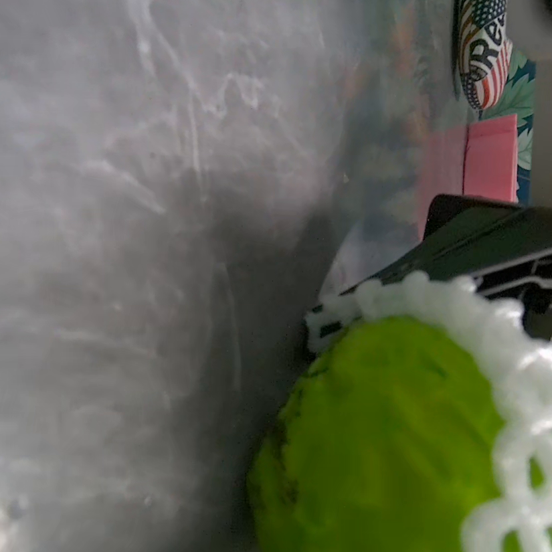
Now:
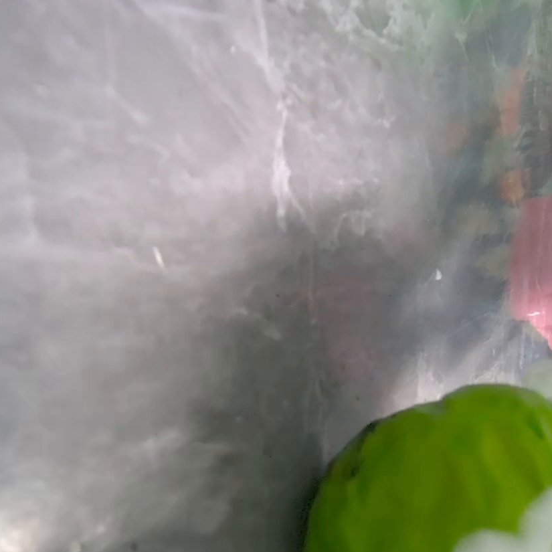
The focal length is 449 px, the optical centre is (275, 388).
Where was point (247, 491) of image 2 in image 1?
[141, 397]
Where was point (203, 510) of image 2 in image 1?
[80, 417]
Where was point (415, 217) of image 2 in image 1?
[315, 104]
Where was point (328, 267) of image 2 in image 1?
[216, 136]
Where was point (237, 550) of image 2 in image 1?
[136, 468]
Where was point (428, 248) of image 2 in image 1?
[332, 145]
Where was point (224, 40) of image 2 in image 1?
out of view
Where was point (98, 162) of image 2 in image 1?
out of view
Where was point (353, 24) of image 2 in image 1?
out of view
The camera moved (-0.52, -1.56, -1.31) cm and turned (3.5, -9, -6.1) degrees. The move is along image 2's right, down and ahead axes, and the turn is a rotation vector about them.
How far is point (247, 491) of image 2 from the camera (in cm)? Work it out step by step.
Same point in image 1: (141, 397)
Lens distortion: small, but non-square pixels can throw off triangulation
Estimated depth ≈ 9.3 cm
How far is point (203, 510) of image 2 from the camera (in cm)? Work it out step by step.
Same point in image 1: (80, 417)
Lens distortion: small, but non-square pixels can throw off triangulation
Estimated depth ≈ 8.4 cm
